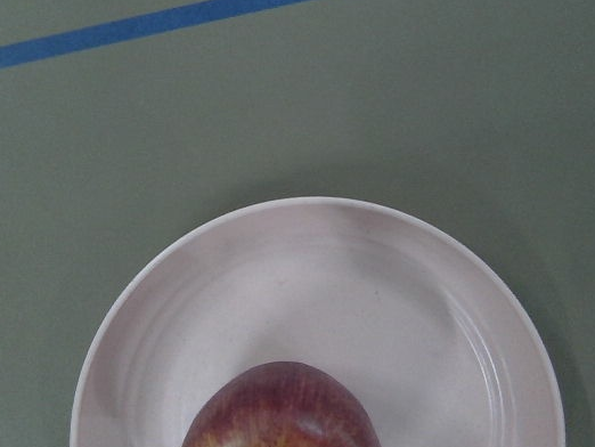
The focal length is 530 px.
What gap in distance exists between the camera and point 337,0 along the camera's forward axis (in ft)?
0.806

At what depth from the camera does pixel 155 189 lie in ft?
0.801

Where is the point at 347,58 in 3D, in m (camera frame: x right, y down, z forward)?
(0.023, -0.076, 0.245)

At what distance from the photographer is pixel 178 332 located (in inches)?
9.24

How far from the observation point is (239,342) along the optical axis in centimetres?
23.8

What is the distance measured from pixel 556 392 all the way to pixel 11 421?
24.1cm

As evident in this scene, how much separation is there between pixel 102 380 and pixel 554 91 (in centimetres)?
23.9

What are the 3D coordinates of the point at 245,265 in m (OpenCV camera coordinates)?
(-0.023, 0.019, 0.235)

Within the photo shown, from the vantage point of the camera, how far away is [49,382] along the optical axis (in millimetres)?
243

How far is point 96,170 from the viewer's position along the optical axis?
0.244 metres

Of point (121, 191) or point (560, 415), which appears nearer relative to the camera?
point (560, 415)

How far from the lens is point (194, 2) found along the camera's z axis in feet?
0.806

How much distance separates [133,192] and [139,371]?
0.265ft

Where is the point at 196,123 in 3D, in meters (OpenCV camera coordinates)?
(-0.047, -0.046, 0.245)

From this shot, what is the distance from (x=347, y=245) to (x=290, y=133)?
5.8cm

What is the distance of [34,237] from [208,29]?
126 millimetres

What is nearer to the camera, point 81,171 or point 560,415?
point 560,415

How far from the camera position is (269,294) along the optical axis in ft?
0.781

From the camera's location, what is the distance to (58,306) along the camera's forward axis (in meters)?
0.243

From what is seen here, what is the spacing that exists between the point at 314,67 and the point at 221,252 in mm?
95
